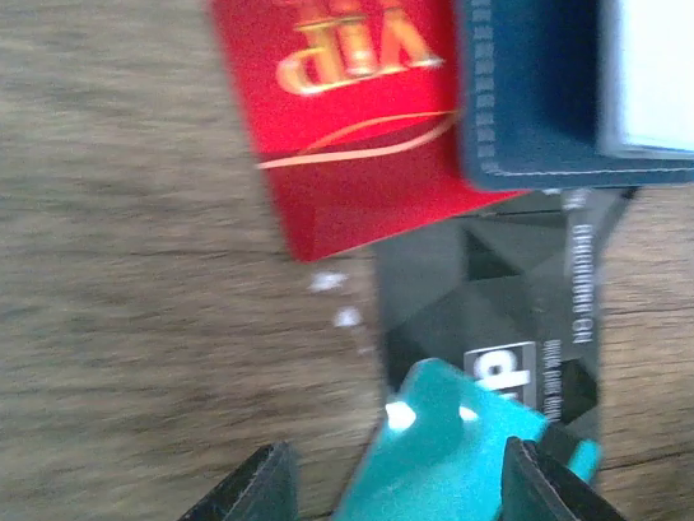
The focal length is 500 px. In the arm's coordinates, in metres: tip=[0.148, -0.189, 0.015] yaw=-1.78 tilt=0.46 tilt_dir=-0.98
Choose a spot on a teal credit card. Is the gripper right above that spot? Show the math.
Teal credit card: at (413, 520)
Where the gripper would land: (386, 452)
Gap right in the picture ≈ 0.005 m
Gap up in the picture ≈ -0.016 m
Picture right, in the arm's axes = (cos(yaw), sin(yaw)) = (cos(-1.78), sin(-1.78)) = (-0.208, -0.978)
Picture up, in the arm's axes = (-sin(yaw), cos(yaw)) = (0.978, -0.208)
Move = gap right × picture right + gap up × picture up = 0.005 × (-0.208, -0.978) + (-0.016) × (0.978, -0.208) = (-0.017, -0.002) m
Goal = tip + move = (0.148, -0.189) + (-0.017, -0.002) = (0.131, -0.191) m
Length of the move = √((-0.017)² + (-0.002)²) = 0.017 m
Lined up (within 0.02 m)? 0.017 < 0.02, so yes
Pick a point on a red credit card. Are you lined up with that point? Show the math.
Red credit card: at (345, 65)
Where the gripper would land: (386, 452)
Gap right in the picture ≈ -0.007 m
Gap up in the picture ≈ 0.076 m
Picture right, in the arm's axes = (cos(yaw), sin(yaw)) = (cos(-1.78), sin(-1.78)) = (-0.208, -0.978)
Picture up, in the arm's axes = (-sin(yaw), cos(yaw)) = (0.978, -0.208)
Move = gap right × picture right + gap up × picture up = -0.007 × (-0.208, -0.978) + 0.076 × (0.978, -0.208) = (0.076, -0.009) m
Goal = tip + move = (0.148, -0.189) + (0.076, -0.009) = (0.224, -0.198) m
Length of the move = √(0.076² + (-0.009)²) = 0.077 m
Lined up (within 0.02 m)? 0.077 ≥ 0.02, so no
